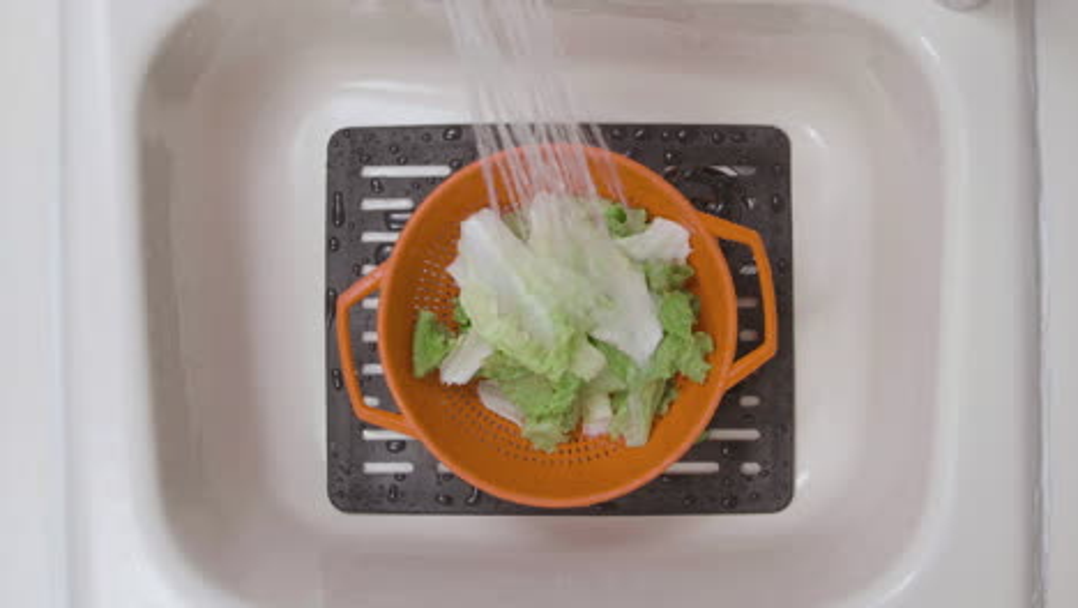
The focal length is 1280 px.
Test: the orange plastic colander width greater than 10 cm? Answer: Yes
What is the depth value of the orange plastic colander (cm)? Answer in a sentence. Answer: By my estimate, the orange plastic colander is 83.6 cm from the camera.
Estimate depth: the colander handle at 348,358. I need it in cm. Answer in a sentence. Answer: The photo places the colander handle at 348,358 at a depth of 78.8 cm.
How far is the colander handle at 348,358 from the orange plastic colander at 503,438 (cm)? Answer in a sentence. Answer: Measured in 3D, the distance from the colander handle at 348,358 to the orange plastic colander at 503,438 is 11.9 cm.
